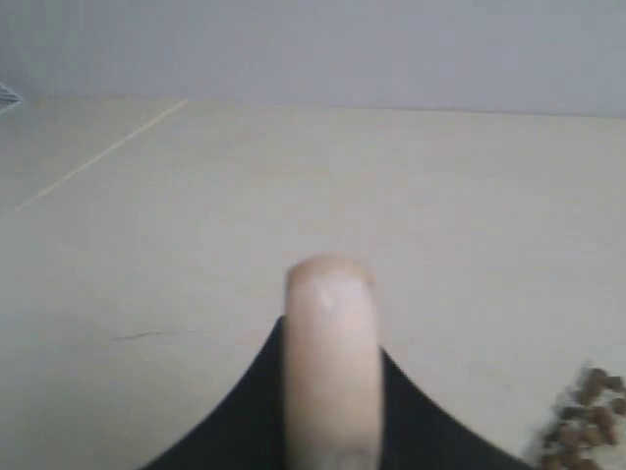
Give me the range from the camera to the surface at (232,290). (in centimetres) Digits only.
37.0
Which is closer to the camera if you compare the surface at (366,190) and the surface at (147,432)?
surface at (147,432)
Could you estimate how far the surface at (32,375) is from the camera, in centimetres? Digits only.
35.9
